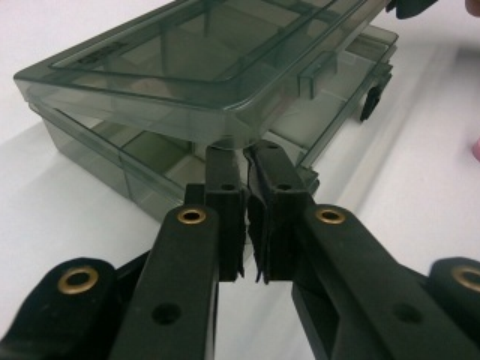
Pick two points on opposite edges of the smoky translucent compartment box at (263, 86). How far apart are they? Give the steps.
Actual size ≈ 20.3 cm
Edge pixels: (52, 137), (389, 56)
Size in pixels = sqrt((389 - 52)^2 + (137 - 56)^2) = 347 px
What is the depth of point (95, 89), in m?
0.12
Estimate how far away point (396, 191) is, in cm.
18.2
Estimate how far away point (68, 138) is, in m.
0.16
